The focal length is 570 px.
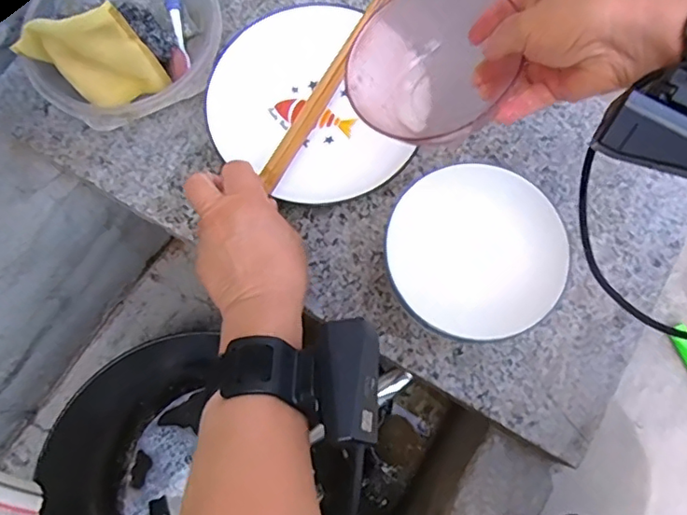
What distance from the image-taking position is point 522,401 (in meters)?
0.438

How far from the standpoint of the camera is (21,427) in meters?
0.667

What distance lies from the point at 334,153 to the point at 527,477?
12.06 inches

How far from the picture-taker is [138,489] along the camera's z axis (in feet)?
2.136

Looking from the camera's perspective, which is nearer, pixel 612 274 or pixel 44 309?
pixel 612 274

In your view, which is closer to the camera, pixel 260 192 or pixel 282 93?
pixel 260 192

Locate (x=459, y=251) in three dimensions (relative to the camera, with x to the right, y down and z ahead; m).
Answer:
(0.081, -0.004, 0.395)

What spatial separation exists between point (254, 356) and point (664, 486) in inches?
43.88

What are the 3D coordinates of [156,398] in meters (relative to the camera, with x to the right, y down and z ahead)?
(-0.217, 0.164, 0.662)

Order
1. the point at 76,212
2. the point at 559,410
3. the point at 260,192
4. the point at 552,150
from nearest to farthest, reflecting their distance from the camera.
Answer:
the point at 260,192 → the point at 559,410 → the point at 552,150 → the point at 76,212

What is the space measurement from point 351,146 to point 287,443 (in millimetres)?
267

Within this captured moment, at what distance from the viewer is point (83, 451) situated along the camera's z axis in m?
0.628

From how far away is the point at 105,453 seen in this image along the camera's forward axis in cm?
64.1

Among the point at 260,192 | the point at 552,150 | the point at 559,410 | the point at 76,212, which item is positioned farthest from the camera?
the point at 76,212

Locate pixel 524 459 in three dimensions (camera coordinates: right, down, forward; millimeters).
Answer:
(145, 162, 455)

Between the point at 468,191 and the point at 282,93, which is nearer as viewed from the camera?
the point at 468,191

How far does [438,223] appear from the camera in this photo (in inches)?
15.68

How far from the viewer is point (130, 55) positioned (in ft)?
1.542

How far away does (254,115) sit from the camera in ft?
1.634

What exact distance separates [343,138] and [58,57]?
0.240 m

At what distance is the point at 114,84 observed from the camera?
0.487m

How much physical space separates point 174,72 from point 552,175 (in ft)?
1.118

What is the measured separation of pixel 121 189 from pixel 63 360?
290 mm
